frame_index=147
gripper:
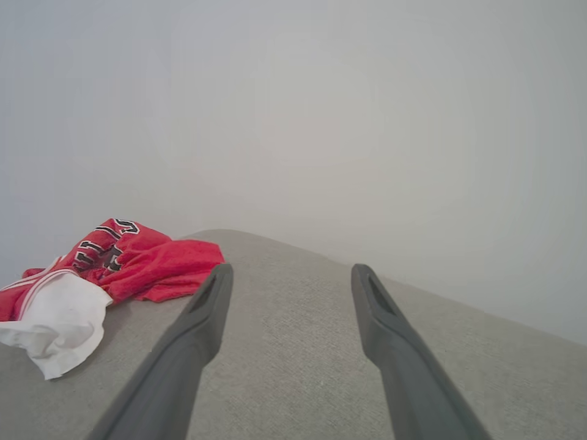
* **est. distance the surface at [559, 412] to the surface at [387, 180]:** 0.350 m
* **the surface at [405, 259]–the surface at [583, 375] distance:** 0.285 m
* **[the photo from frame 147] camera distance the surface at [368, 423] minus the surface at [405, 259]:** -0.304 m
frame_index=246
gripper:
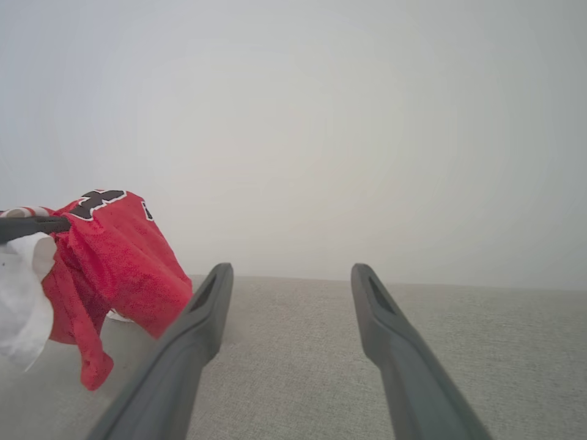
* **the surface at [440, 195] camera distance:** 0.458 m
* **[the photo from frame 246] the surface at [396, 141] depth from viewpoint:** 0.452 m
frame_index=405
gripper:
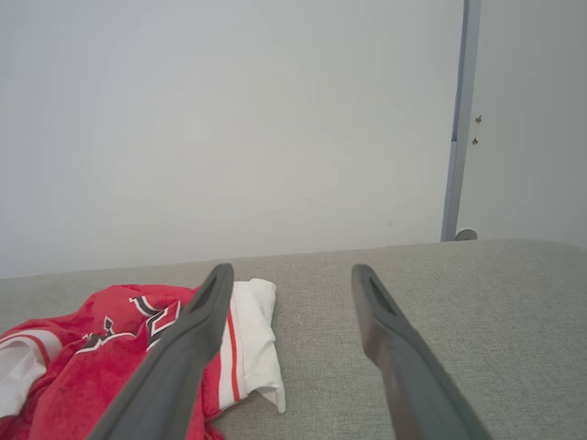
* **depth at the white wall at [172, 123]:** 0.512 m
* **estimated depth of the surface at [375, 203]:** 0.565 m
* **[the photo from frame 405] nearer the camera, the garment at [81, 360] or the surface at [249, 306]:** The garment at [81, 360]
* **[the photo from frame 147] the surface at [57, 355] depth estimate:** 0.277 m
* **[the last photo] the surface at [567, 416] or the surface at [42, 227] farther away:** The surface at [42, 227]
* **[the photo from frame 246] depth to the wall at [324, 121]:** 0.479 m
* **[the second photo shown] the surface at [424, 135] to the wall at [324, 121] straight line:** 0.148 m
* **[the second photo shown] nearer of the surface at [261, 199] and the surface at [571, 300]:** The surface at [571, 300]
